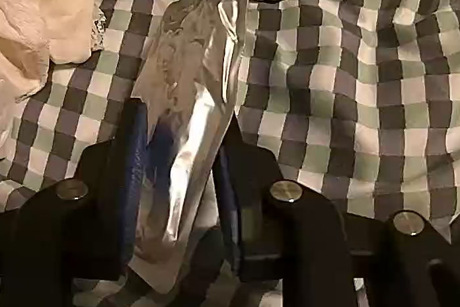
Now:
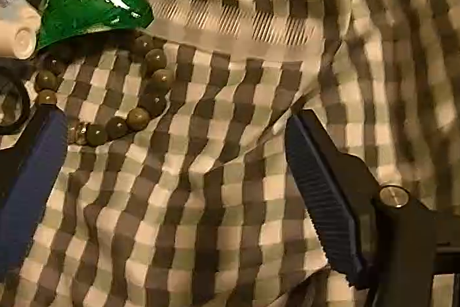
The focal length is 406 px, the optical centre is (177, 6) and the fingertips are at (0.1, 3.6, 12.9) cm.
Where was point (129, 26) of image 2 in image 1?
out of view
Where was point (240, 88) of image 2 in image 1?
out of view
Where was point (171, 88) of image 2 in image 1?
out of view
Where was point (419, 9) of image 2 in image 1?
out of view
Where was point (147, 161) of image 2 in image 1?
[342, 16]
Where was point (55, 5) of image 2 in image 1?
out of view
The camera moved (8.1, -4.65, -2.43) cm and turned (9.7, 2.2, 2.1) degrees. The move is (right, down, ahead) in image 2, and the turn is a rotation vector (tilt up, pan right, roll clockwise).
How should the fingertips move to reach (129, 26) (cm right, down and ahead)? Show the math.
Match in image 1: out of view, so can't triangulate
Depth by eye ≈ 22.1 cm
Right of the camera = (x − centre x) × depth ÷ focal length = (129 − 177) × 22.1 ÷ 406 = -2.6 cm
Down from the camera = (y − centre y) × depth ÷ focal length = (26 − 6) × 22.1 ÷ 406 = 1.1 cm
From the fingertips = (right, down, depth) − fingertips = (-2.6, 1.1, 22.1) − (0.1, 3.6, 12.9) = (-2.7, -2.5, 9.2) cm
If I closed now, would that point be between the fingertips? no
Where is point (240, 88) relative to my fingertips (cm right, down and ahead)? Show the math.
Match in image 1: out of view, so can't triangulate
Depth by eye ≈ 19.5 cm
Right of the camera ≈ 3.1 cm
Down from the camera ≈ 4.1 cm
From the fingertips = (right, down, depth) − fingertips = (3.1, 4.1, 19.5) − (0.1, 3.6, 12.9) = (3.0, 0.5, 6.6) cm
If I closed now, would that point be between the fingertips? no
